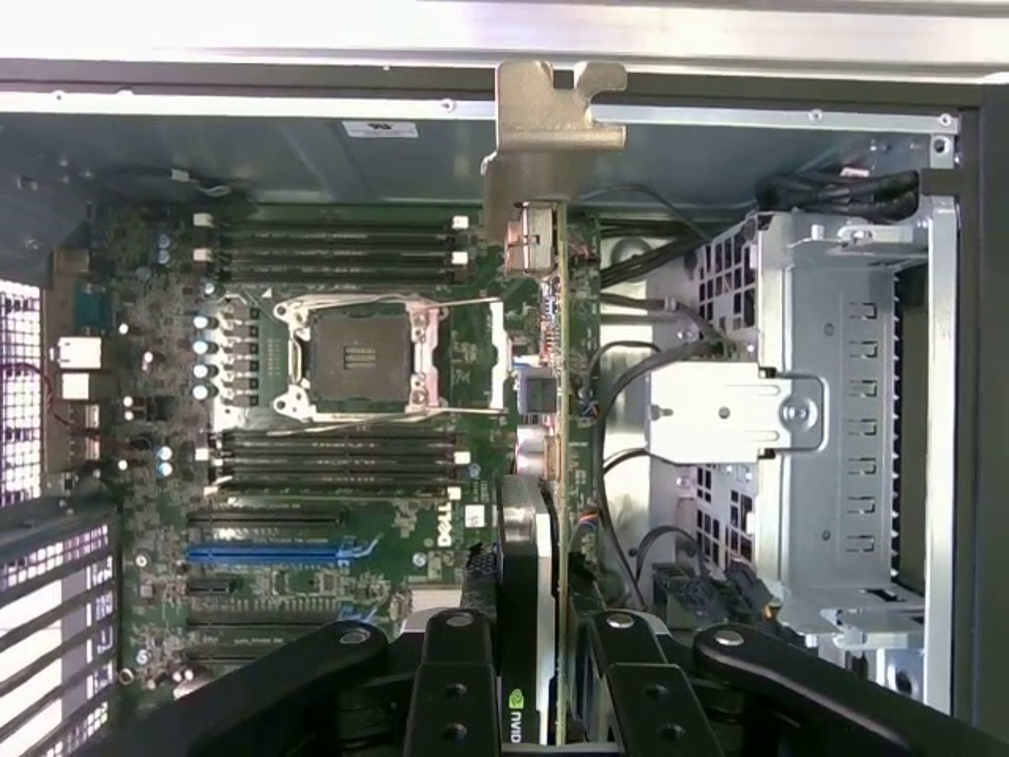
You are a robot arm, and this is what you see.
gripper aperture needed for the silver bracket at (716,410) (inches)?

I'd say 1.9 inches.

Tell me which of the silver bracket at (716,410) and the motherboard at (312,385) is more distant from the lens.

The motherboard, by depth.

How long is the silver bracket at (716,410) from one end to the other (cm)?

Around 8.3 centimeters, longest side.

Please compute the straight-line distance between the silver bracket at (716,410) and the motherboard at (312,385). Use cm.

Around 22.7 centimeters, point to point.

